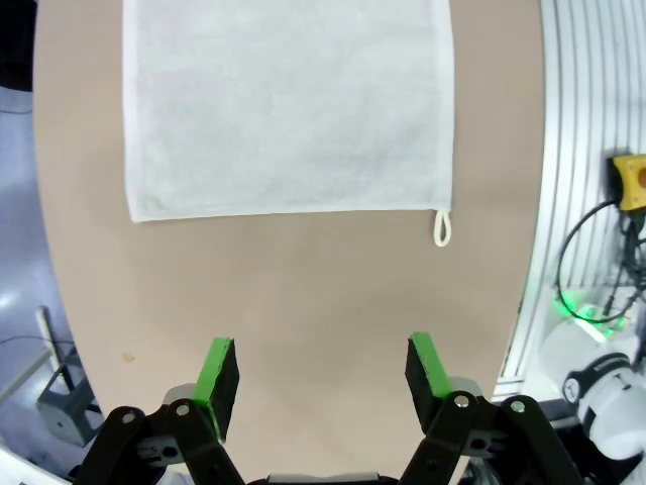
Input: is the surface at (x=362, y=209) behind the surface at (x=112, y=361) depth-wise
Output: no
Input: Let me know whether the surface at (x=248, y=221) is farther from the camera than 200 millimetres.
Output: yes
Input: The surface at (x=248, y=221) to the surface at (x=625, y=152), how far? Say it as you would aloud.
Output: five hundred eighty-six millimetres
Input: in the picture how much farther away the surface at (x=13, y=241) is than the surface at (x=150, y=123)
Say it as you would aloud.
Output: one thousand ninety-one millimetres
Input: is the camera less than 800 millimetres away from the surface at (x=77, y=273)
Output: yes
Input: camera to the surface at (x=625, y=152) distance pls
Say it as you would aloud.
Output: four hundred thirty-one millimetres
